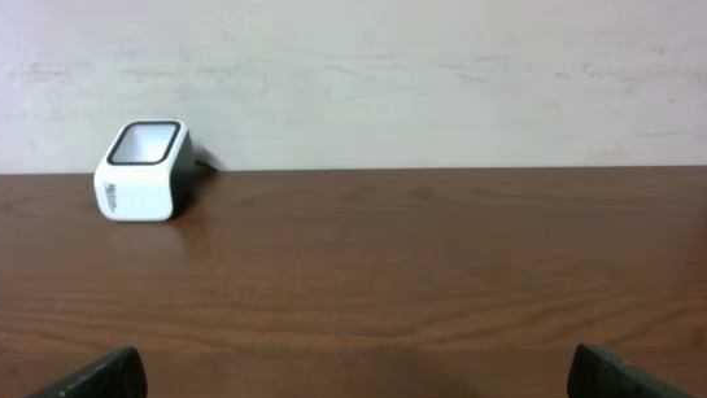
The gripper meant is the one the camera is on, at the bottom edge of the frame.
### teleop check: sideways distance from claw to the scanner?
left by 23.3 cm

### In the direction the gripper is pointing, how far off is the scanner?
37.6 cm

